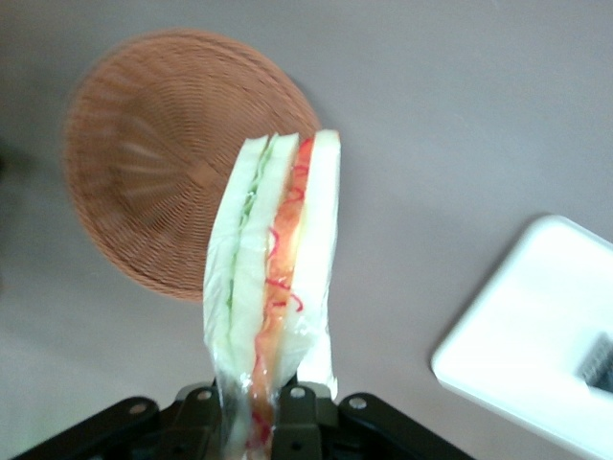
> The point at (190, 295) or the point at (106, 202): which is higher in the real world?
the point at (190, 295)
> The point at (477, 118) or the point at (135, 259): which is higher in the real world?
the point at (135, 259)
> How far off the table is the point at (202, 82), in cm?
1.7 cm
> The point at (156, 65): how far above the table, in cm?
3.6 cm
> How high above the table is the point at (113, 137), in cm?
2.1 cm
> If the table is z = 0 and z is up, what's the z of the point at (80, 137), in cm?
4.6 cm
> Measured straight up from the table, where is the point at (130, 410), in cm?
36.4 cm
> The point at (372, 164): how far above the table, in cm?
0.0 cm
